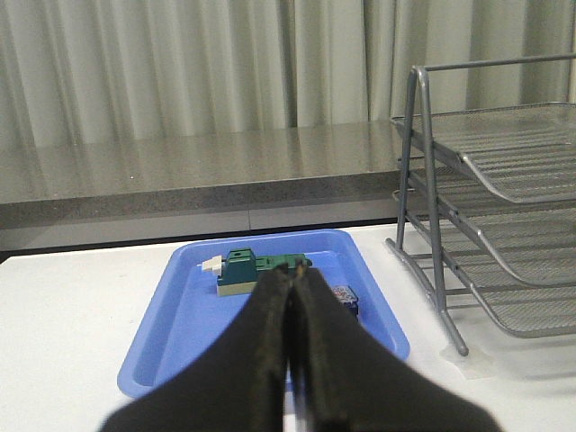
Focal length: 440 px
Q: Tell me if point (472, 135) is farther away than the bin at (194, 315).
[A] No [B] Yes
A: B
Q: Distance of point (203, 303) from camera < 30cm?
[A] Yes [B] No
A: B
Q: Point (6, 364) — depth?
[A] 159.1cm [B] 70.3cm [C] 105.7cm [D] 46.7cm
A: D
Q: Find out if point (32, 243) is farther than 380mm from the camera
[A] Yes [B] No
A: A
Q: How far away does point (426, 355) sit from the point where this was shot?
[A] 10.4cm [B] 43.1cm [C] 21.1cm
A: B
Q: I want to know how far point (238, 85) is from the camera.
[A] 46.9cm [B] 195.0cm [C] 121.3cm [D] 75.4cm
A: C
